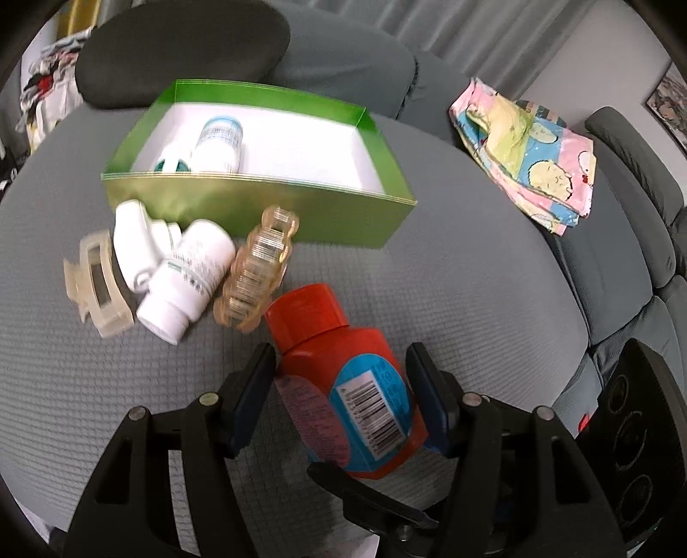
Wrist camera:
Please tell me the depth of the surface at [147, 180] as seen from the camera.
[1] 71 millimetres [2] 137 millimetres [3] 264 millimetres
2
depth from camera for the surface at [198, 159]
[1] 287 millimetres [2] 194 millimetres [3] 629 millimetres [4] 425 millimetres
2
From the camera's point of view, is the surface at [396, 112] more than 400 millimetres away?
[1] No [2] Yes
2
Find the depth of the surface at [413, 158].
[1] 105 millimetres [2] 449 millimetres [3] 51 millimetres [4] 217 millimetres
2
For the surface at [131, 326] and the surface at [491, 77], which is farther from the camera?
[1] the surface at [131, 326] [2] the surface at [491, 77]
2
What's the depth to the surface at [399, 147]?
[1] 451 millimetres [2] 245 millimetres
1
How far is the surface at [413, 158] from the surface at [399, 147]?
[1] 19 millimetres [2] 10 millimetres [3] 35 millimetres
3
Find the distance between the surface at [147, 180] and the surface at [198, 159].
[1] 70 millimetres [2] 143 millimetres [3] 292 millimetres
1
